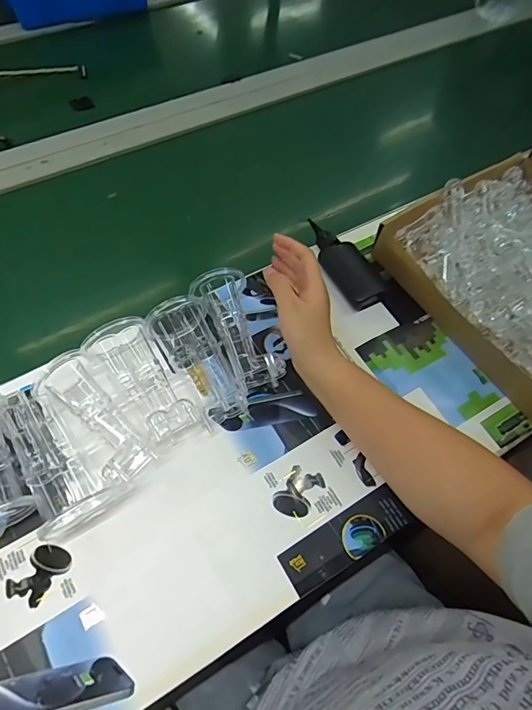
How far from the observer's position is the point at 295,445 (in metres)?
0.453

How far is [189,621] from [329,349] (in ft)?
0.903

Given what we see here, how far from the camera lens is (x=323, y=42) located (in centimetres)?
126.4

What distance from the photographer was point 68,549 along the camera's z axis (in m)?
0.395

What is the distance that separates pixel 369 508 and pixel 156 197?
502 mm

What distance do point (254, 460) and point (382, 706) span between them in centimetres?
21.8

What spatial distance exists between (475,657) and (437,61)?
125.1cm

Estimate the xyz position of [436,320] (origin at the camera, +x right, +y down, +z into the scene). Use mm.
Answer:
(206, -41, 523)

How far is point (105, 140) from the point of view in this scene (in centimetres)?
67.4

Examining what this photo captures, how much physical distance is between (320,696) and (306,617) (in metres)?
0.174

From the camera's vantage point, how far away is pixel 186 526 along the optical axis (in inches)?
16.32

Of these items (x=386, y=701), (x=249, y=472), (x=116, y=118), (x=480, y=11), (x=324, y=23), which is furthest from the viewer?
(x=324, y=23)

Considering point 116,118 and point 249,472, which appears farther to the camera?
point 116,118

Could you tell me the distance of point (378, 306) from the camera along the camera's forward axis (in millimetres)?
535

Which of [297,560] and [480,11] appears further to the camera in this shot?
[480,11]

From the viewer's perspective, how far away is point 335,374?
0.416 meters

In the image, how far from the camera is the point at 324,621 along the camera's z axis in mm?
514

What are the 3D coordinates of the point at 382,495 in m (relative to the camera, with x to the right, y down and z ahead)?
(0.115, 0.139, 0.427)

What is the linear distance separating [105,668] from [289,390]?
0.978 feet

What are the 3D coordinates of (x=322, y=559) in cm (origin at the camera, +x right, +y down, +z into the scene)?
(5.2, 19.1, 40.3)

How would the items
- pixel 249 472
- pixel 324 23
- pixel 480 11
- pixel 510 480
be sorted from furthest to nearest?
pixel 324 23 > pixel 480 11 > pixel 249 472 > pixel 510 480

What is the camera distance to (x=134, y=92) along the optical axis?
76.3 cm
